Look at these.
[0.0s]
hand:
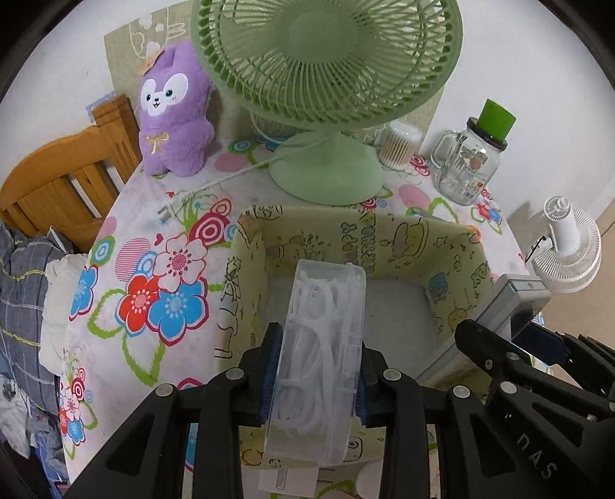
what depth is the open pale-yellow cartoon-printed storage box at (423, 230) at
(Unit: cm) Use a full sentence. The distance between the lens and the open pale-yellow cartoon-printed storage box at (423, 230) is 17.2 cm.
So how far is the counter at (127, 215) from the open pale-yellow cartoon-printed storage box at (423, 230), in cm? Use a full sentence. distance from the counter at (127, 215) to the open pale-yellow cartoon-printed storage box at (423, 230) is roughly 37.9 cm
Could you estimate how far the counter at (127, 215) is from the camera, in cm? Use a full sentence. As far as I can tell, the counter at (127, 215) is 26.8 cm from the camera.
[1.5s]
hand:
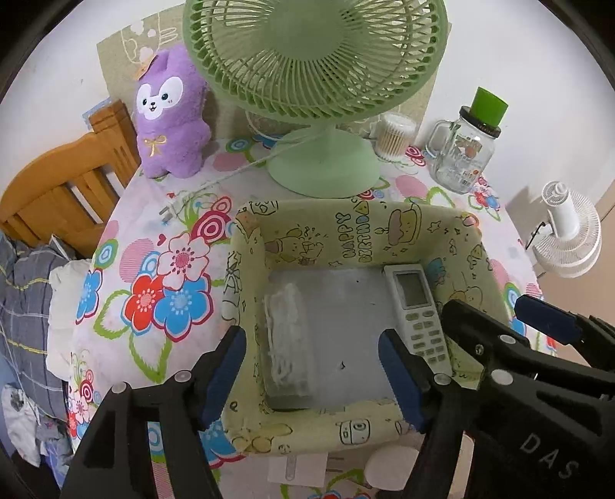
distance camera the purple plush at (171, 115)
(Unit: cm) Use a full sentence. Measured from the camera, the purple plush at (171, 115) is 23.4 cm away.
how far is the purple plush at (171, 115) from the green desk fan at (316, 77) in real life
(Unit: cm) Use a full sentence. From the green desk fan at (316, 77) to the purple plush at (171, 115) it is 23.0 cm.
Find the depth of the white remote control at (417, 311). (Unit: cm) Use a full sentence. The range from the camera to the white remote control at (417, 311) is 20.1 cm.
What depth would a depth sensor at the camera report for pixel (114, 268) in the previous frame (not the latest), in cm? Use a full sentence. Seen from the camera, pixel (114, 268) in the previous frame (not the latest) lies at a depth of 22.6 cm.
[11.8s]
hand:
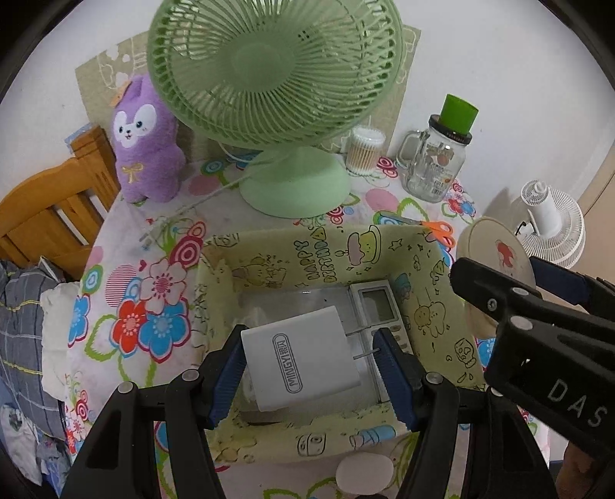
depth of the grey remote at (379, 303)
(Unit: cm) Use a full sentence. The scene depth at the grey remote at (379, 303) is 22.9 cm.
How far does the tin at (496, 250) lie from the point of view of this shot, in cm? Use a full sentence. The distance from the camera to the tin at (496, 250) is 10.7 cm.
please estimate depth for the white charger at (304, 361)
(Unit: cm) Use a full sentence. The white charger at (304, 361) appears at a camera distance of 9.3 cm.
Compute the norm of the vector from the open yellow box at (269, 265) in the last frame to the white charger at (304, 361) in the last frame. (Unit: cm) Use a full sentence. Taking depth into account, the open yellow box at (269, 265) in the last frame and the white charger at (304, 361) in the last frame are 11.9 cm apart.
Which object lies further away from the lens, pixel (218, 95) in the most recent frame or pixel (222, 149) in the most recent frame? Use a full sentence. Between pixel (218, 95) in the most recent frame and pixel (222, 149) in the most recent frame, the more distant from the lens is pixel (222, 149) in the most recent frame.
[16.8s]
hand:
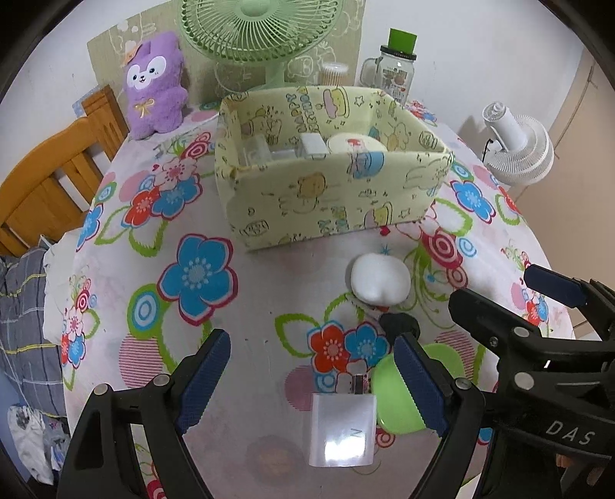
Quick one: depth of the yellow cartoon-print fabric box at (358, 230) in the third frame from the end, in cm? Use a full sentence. In camera coordinates, the yellow cartoon-print fabric box at (358, 230) in the third frame from the end has a depth of 18.6 cm.
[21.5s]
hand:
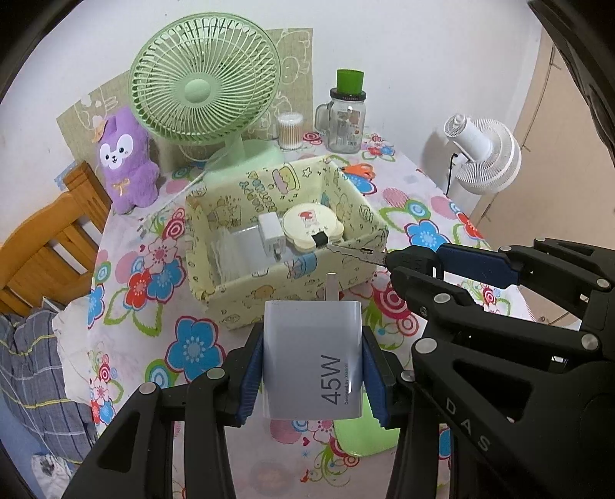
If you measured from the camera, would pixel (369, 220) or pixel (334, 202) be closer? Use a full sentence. In the depth comparison of pixel (369, 220) and pixel (334, 202), the closer one is pixel (369, 220).
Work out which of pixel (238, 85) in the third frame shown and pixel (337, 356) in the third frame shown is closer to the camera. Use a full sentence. Between pixel (337, 356) in the third frame shown and pixel (238, 85) in the third frame shown, the nearer to the camera turns out to be pixel (337, 356) in the third frame shown.
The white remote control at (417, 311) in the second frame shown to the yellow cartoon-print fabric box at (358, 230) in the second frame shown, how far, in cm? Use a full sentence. The white remote control at (417, 311) in the second frame shown and the yellow cartoon-print fabric box at (358, 230) in the second frame shown sit about 9.5 cm from each other.
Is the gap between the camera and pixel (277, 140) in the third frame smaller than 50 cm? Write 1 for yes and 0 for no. 1
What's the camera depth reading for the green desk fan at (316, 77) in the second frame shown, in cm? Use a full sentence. The camera is separated from the green desk fan at (316, 77) in the second frame shown by 13.6 cm.
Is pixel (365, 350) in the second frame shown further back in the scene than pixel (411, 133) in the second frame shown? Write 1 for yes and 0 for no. 0
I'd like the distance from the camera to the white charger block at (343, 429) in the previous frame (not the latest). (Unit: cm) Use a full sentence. The picture puts the white charger block at (343, 429) in the previous frame (not the latest) at a depth of 13.2 cm.
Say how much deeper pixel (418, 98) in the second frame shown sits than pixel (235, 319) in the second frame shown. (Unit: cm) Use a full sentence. Subtracting the depth of pixel (235, 319) in the second frame shown from that of pixel (418, 98) in the second frame shown gives 19.0 cm.
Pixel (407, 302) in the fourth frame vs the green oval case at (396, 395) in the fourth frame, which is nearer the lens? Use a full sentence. Between the green oval case at (396, 395) in the fourth frame and pixel (407, 302) in the fourth frame, the nearer to the camera turns out to be the green oval case at (396, 395) in the fourth frame.
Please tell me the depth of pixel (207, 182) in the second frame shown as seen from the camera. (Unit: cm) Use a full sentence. Pixel (207, 182) in the second frame shown appears at a camera distance of 31.2 cm.
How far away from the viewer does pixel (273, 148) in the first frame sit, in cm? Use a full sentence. The camera sees pixel (273, 148) in the first frame at a depth of 35.5 cm.
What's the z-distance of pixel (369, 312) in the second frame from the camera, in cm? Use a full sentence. The distance from the camera to pixel (369, 312) in the second frame is 22.2 cm.
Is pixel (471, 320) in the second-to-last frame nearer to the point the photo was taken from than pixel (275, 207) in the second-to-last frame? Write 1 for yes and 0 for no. 1
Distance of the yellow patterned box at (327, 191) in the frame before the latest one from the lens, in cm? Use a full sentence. Looking through the camera, the yellow patterned box at (327, 191) in the frame before the latest one is about 16.4 cm away.
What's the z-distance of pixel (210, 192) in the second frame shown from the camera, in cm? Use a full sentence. The estimated depth of pixel (210, 192) in the second frame shown from the camera is 30.1 cm.
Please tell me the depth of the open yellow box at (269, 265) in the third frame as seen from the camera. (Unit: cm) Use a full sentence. The camera is separated from the open yellow box at (269, 265) in the third frame by 19.9 cm.
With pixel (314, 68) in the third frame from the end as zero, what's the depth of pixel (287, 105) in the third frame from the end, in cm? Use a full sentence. Relative to the camera, pixel (287, 105) in the third frame from the end is deeper than pixel (314, 68) in the third frame from the end by 3.0 cm.
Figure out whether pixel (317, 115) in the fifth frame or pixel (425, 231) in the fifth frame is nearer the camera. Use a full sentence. Of pixel (425, 231) in the fifth frame and pixel (317, 115) in the fifth frame, the one in front from the camera's view is pixel (425, 231) in the fifth frame.
